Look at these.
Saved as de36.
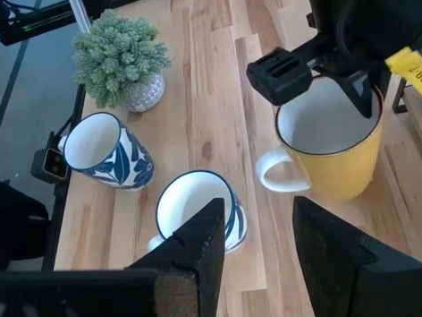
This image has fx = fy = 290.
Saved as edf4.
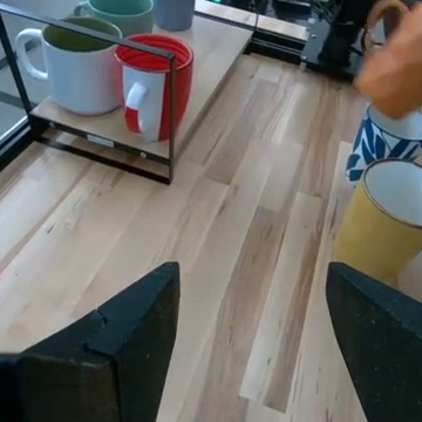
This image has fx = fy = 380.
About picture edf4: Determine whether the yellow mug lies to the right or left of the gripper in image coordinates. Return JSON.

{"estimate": "right"}

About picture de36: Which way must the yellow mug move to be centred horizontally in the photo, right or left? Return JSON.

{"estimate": "left"}

